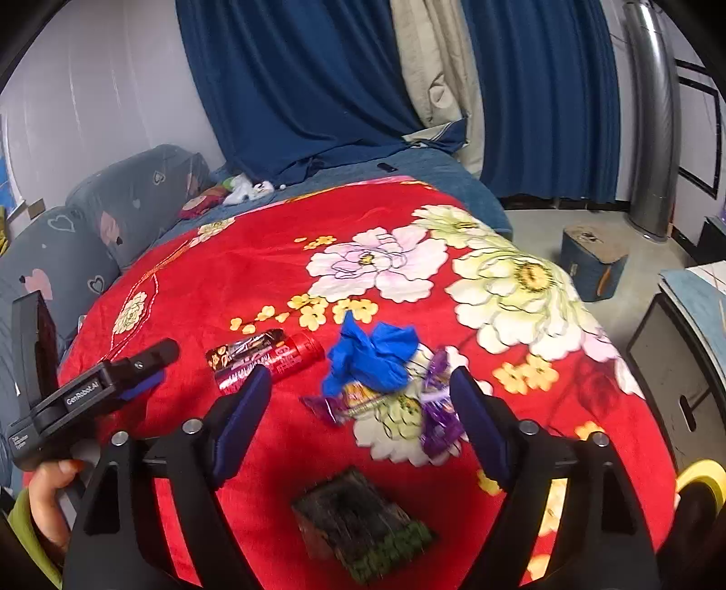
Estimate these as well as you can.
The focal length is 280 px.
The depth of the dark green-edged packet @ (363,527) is 11 cm.
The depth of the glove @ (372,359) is 18 cm.
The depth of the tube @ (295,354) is 22 cm.
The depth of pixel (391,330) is 20 cm.
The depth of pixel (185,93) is 114 cm.
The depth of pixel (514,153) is 134 cm.
